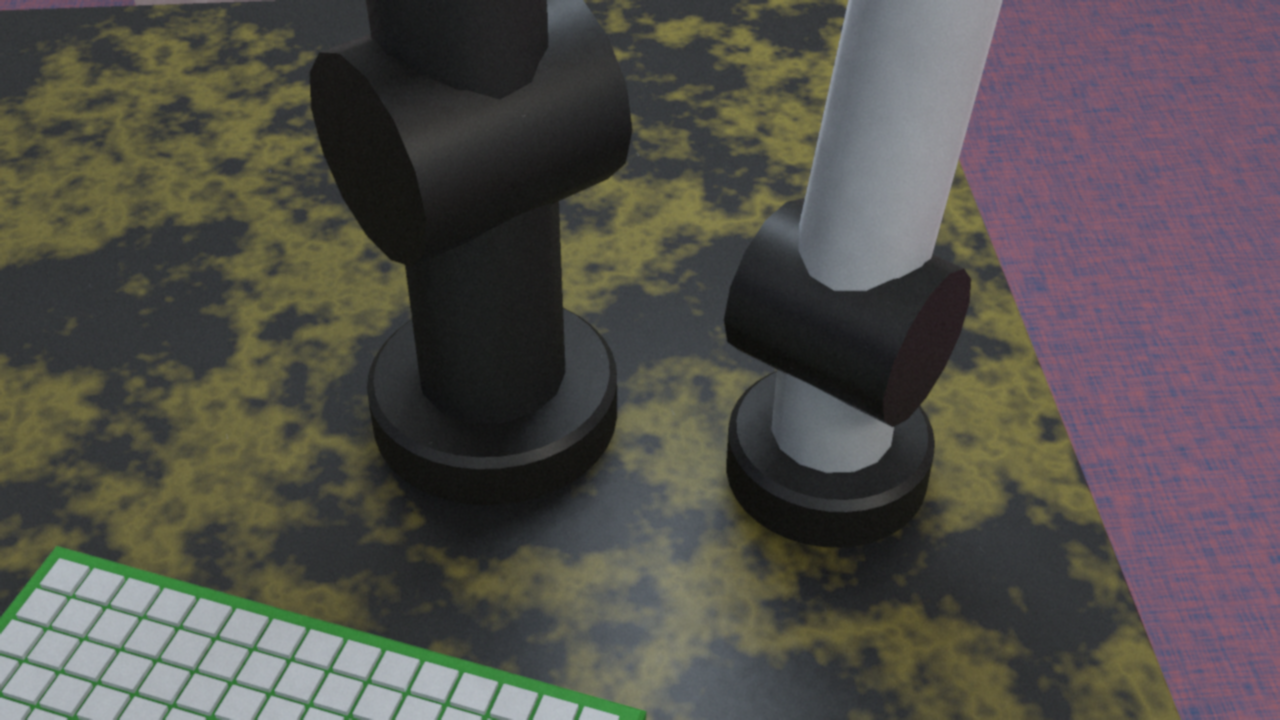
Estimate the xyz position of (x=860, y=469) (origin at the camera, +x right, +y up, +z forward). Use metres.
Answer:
(0.108, -0.054, 0.747)

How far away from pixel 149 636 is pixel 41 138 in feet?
1.474

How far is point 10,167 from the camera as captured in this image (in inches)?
38.69

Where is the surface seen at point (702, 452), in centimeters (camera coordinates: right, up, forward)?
(3.3, -4.9, 80.2)

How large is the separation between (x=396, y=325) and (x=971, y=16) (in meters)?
0.399

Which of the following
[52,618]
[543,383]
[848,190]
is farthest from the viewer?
[543,383]

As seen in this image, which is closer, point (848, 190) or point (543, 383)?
point (848, 190)

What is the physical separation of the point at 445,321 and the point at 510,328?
3.1 cm

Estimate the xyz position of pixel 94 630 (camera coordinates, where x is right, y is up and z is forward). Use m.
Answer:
(-0.250, -0.124, 0.696)

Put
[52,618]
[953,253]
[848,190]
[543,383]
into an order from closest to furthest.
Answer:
[848,190]
[52,618]
[543,383]
[953,253]

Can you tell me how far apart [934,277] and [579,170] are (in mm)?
165

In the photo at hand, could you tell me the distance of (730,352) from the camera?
2.818 ft

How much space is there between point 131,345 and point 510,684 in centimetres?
33.0

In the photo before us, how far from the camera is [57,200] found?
37.70 inches

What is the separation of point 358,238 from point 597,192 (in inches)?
6.03

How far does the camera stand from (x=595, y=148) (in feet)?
2.216

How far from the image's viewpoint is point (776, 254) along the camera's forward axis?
2.267 ft

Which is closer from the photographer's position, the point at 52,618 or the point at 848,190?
the point at 848,190

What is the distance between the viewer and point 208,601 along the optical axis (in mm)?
708

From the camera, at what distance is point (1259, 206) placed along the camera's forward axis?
1968 millimetres

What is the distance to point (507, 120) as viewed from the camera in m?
0.643

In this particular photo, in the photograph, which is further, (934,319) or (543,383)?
(543,383)

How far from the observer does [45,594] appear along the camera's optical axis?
71.1cm
